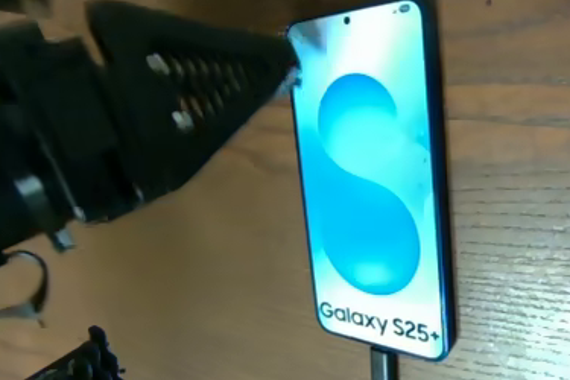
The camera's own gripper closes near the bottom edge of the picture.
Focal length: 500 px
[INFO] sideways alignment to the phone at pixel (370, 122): 0.9 centimetres right
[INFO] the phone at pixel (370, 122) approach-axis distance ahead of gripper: 13.5 centimetres
